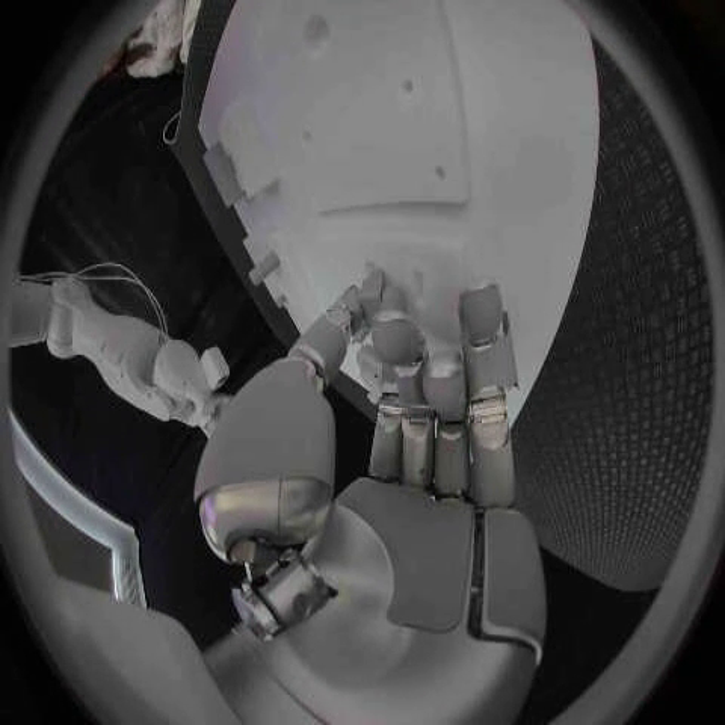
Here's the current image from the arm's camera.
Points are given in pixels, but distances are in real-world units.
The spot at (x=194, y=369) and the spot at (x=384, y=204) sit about 326 millimeters from each other.
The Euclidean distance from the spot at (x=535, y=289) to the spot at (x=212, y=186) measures 477 millimeters.
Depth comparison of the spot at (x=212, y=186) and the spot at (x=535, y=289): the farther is the spot at (x=212, y=186).
